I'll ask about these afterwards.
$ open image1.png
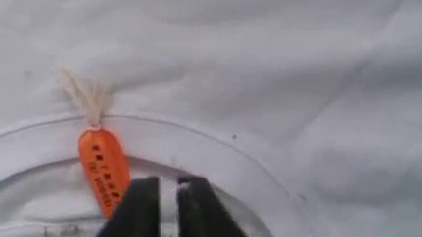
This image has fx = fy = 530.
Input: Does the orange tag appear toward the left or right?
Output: Left.
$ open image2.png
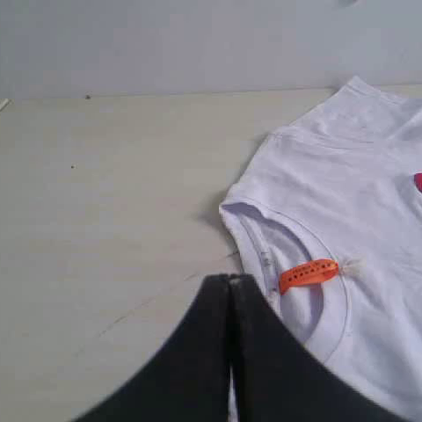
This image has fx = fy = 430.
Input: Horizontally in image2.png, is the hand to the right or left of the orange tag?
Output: Left.
